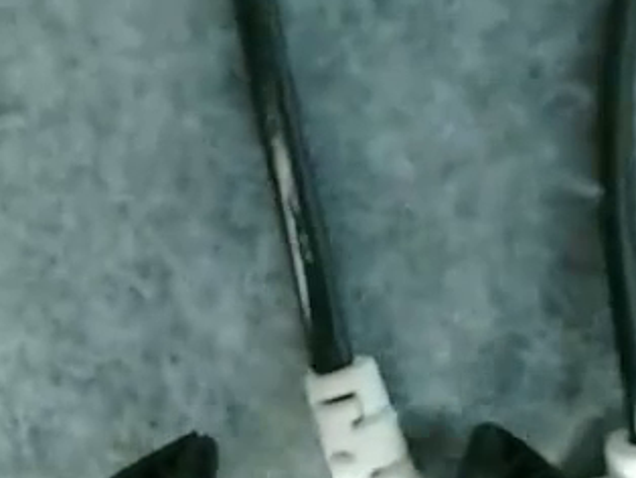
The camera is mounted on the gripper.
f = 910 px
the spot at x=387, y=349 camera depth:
118 mm.
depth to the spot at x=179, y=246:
111 mm.
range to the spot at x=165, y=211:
110 mm.
